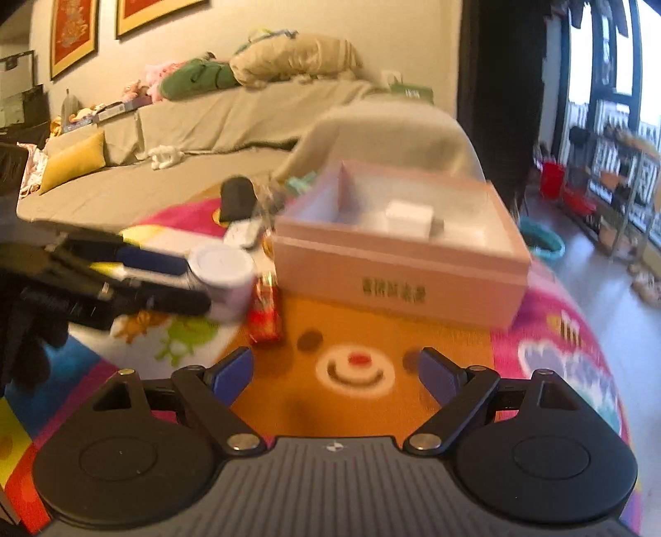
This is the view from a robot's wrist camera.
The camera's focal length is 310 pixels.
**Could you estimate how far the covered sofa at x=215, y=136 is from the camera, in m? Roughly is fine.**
1.11 m

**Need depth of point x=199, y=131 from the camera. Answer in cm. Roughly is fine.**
110 cm

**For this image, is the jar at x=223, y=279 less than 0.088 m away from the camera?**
no

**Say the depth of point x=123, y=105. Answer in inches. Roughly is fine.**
43 in

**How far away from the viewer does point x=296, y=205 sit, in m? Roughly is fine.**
0.26 m

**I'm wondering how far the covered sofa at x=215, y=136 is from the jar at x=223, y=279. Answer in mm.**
1149 mm

